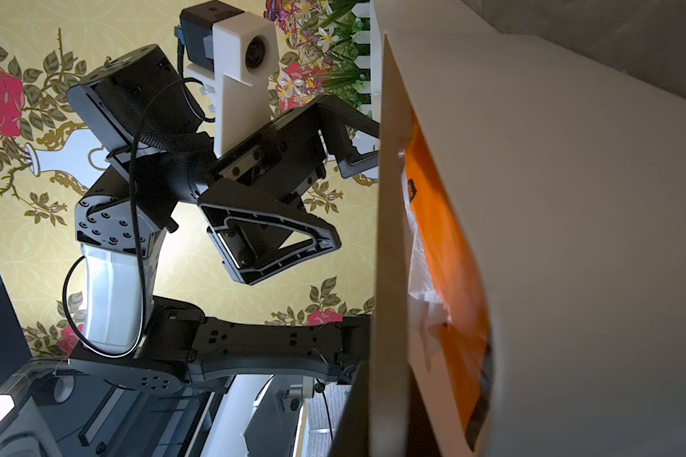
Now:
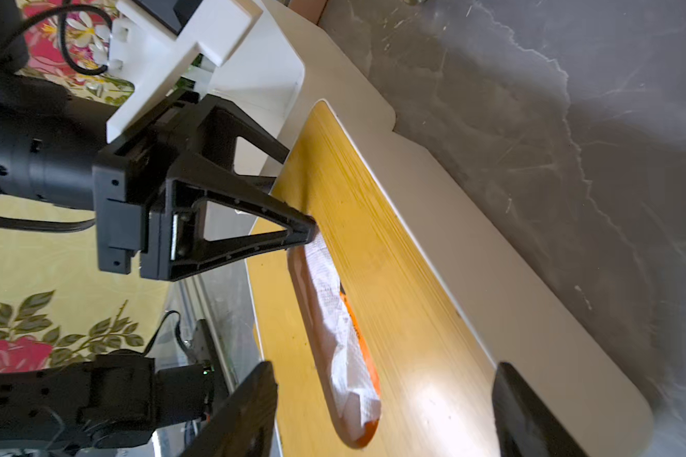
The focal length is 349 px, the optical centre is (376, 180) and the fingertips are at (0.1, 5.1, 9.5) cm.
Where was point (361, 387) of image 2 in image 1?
[425, 290]
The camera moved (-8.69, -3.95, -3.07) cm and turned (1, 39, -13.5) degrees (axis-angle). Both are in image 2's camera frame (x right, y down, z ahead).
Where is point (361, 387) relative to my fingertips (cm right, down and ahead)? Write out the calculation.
Same point in image 1: (425, 290)
Lens distortion: small
Corrected for the turn = (425, 290) rotated by (-1, -39, 13.5) degrees = (131, 296)
Disparity in x = 131 - 361 = -230 px
Pixels from centre = 131 - 376 = -245 px
Depth = (focal length * move right - pixels from centre * move ahead) / disparity = (349 * (-8.69) - (-245) * (-3.07)) / (-230) = (-3032.81 - 752.15) / (-230) = -3784.96 / (-230) = 16.5 cm
Right of the camera: about -0.7 cm
Down from the camera: about 9.2 cm
Offset = (right, down, depth) - fingertips = (-0.7, 9.2, 16.5) - (0.1, 5.1, 9.5) = (-0.8, 4.1, 7.0) cm
Would the fingertips close on that exact spot? no
